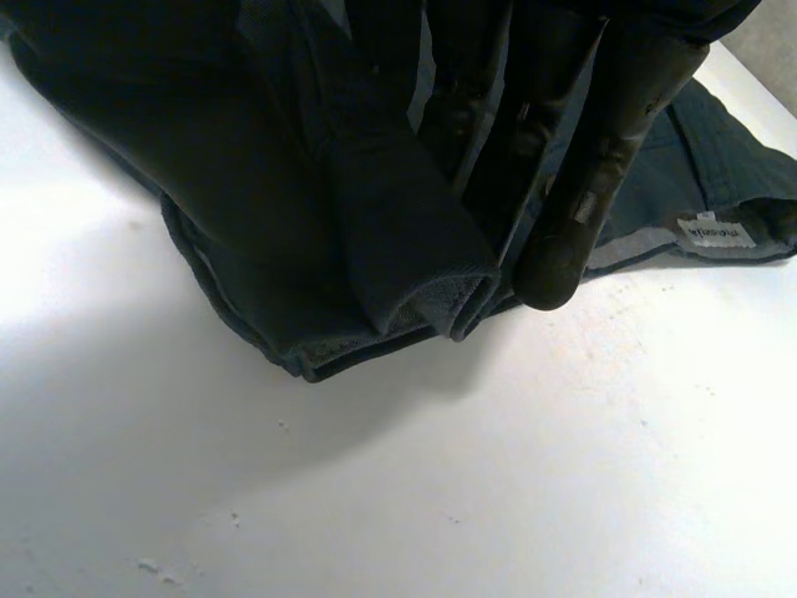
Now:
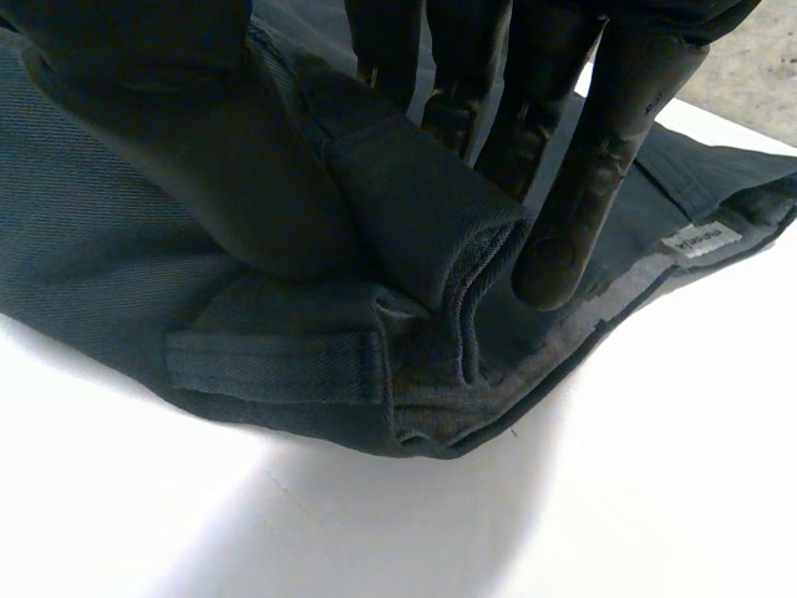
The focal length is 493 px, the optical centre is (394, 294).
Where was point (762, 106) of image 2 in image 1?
out of view
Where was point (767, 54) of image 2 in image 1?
out of view
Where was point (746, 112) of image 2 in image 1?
out of view
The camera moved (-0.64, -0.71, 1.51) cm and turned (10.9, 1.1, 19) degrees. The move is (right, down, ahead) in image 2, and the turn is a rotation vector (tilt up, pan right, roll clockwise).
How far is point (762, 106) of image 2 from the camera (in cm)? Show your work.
Same point in image 1: out of view, so can't triangulate
Depth ≈ 57.5 cm
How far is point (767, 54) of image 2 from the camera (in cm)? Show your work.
Same point in image 1: out of view, so can't triangulate
Depth ≈ 55.6 cm
